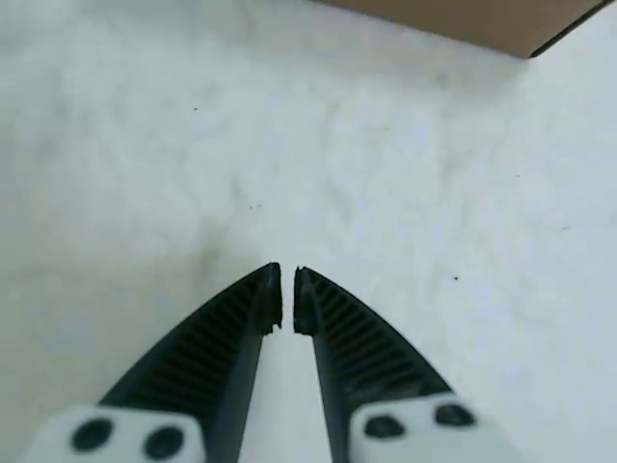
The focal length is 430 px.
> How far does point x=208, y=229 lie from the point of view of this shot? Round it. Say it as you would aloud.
six inches
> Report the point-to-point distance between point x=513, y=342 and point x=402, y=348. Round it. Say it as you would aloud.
four inches
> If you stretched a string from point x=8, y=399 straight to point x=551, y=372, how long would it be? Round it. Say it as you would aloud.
eight inches
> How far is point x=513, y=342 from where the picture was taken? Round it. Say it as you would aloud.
seven inches
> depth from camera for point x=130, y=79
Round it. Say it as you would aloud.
seven inches
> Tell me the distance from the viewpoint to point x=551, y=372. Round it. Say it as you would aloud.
seven inches
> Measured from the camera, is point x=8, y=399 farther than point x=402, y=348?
yes
